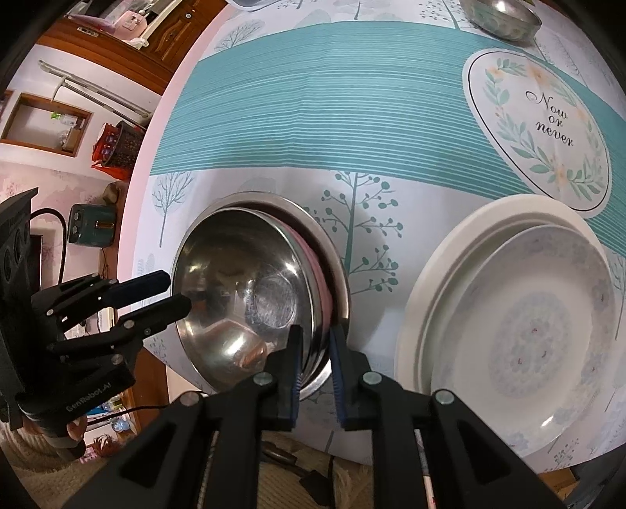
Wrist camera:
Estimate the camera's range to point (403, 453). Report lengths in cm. 4.4cm
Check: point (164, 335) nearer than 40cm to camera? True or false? True
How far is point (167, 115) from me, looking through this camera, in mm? 274mm
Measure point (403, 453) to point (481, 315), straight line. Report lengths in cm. 12.4cm
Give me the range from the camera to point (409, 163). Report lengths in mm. 161mm
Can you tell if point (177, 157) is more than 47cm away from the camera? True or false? False
